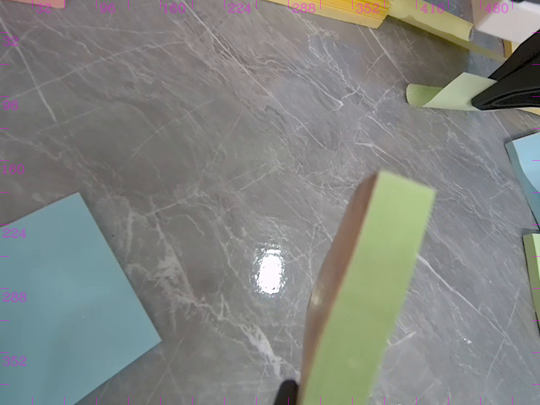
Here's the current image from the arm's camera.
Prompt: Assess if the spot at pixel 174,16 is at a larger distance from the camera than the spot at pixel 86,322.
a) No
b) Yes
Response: b

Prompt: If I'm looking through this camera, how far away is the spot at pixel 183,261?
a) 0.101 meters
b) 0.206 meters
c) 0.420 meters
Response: b

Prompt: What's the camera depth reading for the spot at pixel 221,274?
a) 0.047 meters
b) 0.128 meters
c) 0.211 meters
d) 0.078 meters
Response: c

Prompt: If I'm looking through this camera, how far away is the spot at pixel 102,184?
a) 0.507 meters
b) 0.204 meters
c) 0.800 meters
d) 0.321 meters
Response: b

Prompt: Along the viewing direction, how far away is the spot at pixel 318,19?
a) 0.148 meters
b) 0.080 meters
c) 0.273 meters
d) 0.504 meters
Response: c

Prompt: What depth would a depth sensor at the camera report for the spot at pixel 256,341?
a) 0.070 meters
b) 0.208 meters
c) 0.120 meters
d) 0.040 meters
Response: b

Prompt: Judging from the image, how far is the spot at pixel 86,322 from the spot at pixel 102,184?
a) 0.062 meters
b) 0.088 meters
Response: a

